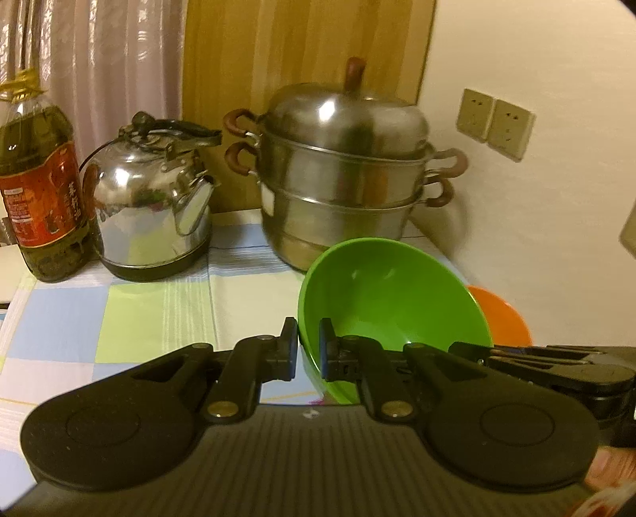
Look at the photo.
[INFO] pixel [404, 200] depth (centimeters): 42.5
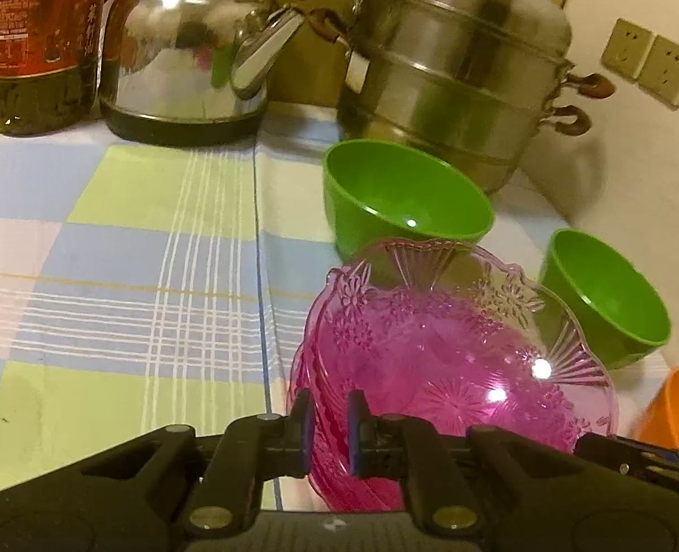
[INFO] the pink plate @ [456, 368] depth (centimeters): 23.2
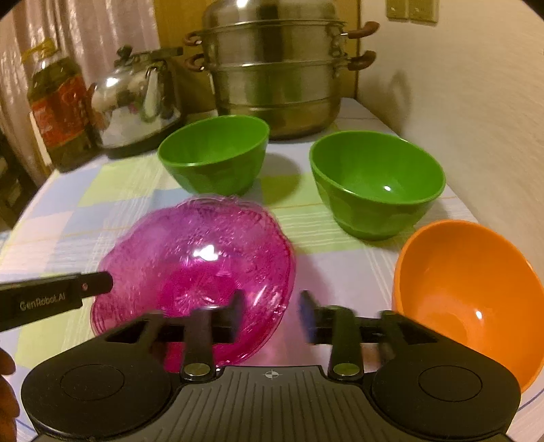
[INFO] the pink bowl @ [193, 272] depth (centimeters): 24.8
